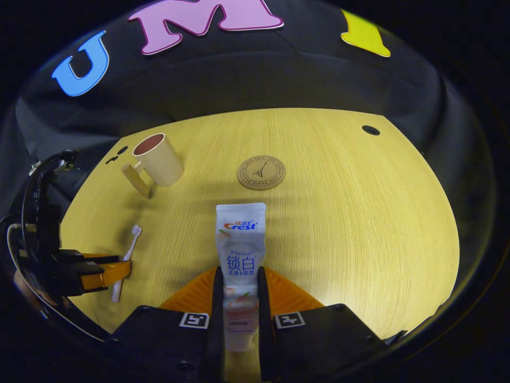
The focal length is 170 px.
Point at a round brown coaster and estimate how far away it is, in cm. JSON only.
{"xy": [262, 169], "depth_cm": 32.5}
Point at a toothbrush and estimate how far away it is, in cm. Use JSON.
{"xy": [137, 227], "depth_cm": 27.8}
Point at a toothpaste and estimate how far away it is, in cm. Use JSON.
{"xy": [241, 218], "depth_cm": 14.6}
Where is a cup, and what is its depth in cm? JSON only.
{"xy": [156, 156], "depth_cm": 28.6}
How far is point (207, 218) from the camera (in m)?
0.279
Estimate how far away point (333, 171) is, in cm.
28.9
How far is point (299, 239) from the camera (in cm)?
22.6
